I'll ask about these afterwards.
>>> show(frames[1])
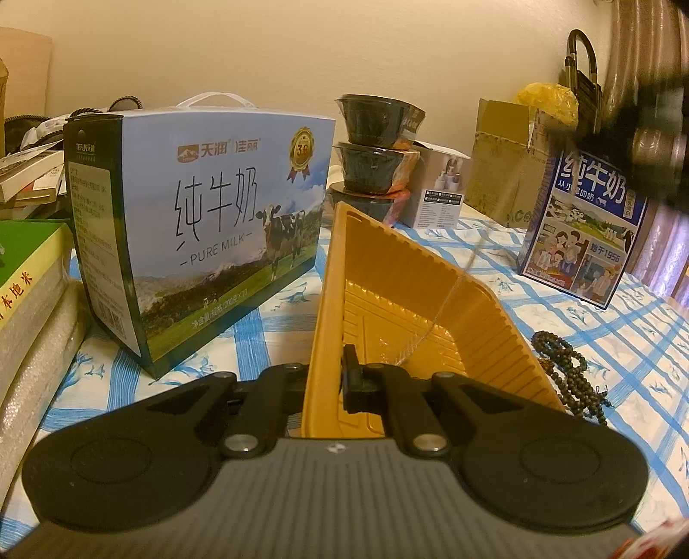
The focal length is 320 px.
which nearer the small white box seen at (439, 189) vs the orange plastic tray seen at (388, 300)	The orange plastic tray.
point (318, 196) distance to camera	38.1 centimeters.
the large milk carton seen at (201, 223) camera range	22.5 centimeters.
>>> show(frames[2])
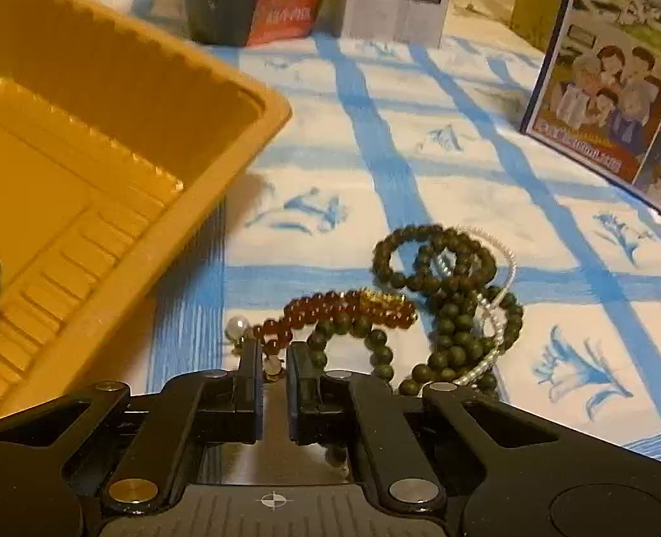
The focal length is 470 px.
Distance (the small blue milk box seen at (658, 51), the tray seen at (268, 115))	33.1 centimeters.
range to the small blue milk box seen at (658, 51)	29.6 centimeters.
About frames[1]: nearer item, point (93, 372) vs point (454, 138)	Point (93, 372).
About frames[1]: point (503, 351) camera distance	26.4 centimeters.
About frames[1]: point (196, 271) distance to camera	23.7 centimeters.
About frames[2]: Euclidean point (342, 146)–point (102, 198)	16.4 centimeters.
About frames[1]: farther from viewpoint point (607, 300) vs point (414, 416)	Point (607, 300).
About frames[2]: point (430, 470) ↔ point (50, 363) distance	8.9 centimeters.
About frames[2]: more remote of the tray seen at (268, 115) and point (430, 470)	The tray seen at (268, 115).
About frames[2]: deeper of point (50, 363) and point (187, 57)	Point (187, 57).
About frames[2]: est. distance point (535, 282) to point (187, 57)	22.1 centimeters.
